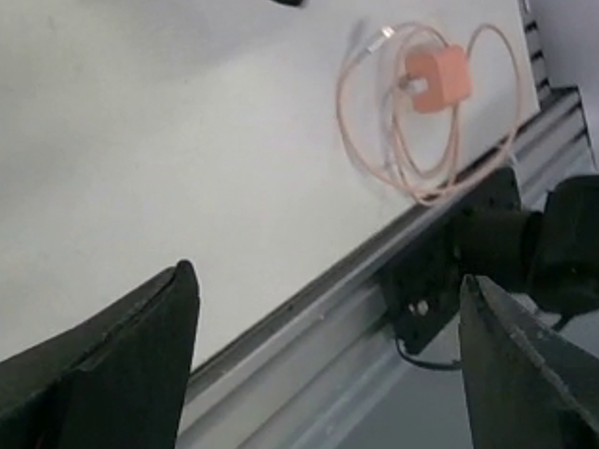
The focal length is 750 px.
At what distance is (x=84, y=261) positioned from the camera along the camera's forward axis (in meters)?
0.345

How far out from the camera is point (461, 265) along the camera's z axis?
54.6 cm

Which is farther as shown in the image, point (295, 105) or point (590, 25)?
point (590, 25)

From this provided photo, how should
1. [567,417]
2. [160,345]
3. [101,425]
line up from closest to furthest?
1. [567,417]
2. [101,425]
3. [160,345]

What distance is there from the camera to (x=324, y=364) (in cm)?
46.5

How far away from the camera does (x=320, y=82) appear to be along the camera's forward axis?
18.27 inches

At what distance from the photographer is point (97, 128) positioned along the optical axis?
350 millimetres

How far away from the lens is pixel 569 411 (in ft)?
0.258

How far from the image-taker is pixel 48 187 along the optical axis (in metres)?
0.331

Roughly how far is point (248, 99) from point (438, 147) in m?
0.197

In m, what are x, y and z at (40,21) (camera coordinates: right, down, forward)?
(-0.112, -0.088, 0.329)

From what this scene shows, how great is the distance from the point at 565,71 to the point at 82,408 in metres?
0.753

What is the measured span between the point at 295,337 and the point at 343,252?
66 mm

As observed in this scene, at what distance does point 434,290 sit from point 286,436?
161mm

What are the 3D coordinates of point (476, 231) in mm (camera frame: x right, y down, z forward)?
(130, 5, 538)

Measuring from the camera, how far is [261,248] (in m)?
0.425

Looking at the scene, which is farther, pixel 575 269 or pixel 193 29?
pixel 575 269

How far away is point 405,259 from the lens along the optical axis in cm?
50.9

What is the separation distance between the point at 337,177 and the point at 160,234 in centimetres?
14.1

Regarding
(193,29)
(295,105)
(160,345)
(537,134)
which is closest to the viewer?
(160,345)

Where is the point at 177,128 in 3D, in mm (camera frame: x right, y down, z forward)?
(-61, -49, 383)

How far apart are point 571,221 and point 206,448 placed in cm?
26.5

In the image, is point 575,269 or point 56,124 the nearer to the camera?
point 56,124
